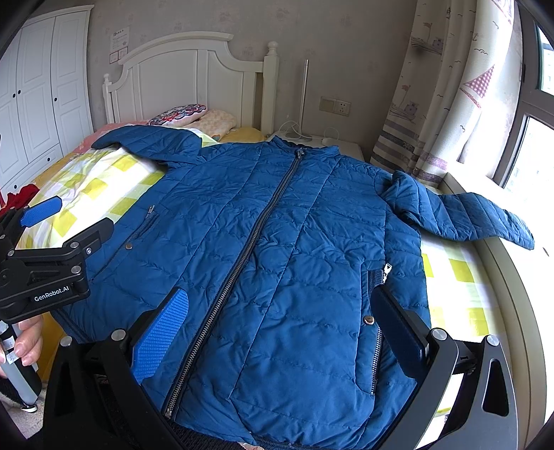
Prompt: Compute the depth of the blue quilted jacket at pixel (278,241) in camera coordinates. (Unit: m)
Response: About 0.317 meters.

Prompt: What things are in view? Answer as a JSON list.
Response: ["blue quilted jacket", "black gripper fingers with blue pads", "hand", "yellow and white checked cloth", "white headboard", "pillows", "curtain", "window", "white wardrobe", "wall socket"]

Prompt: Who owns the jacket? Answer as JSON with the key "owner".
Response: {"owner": "can't tell from the photo"}

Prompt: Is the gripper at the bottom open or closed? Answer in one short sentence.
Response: The gripper at the bottom is open.

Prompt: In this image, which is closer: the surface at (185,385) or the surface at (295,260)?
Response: The closer one is the surface at (185,385).

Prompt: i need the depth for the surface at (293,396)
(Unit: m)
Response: Roughly 0.155 meters from the viewpoint.

